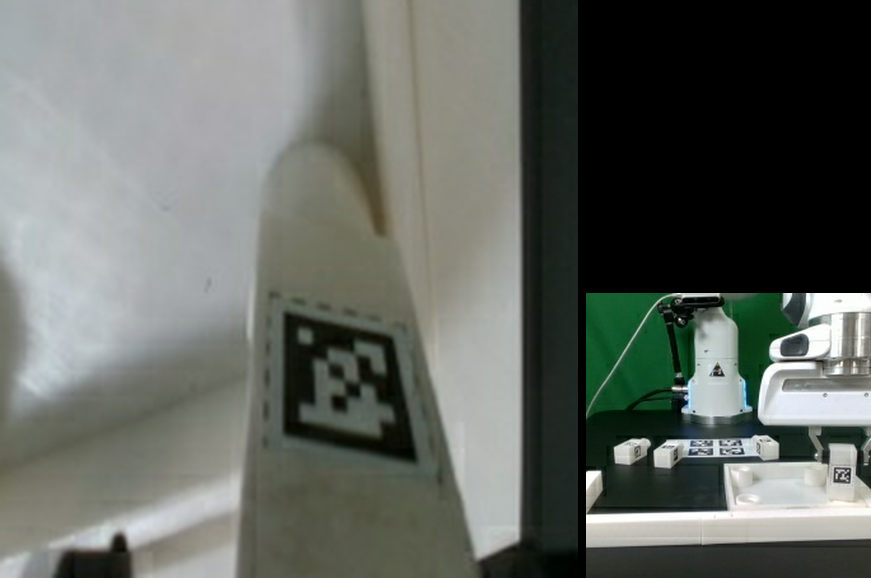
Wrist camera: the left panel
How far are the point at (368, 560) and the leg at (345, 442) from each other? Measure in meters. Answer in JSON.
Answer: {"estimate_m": 0.013}
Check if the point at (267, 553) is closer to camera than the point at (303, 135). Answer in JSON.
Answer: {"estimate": true}
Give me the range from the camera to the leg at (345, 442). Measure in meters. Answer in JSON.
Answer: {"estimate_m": 0.076}
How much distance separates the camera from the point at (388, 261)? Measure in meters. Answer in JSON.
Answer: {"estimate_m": 0.107}
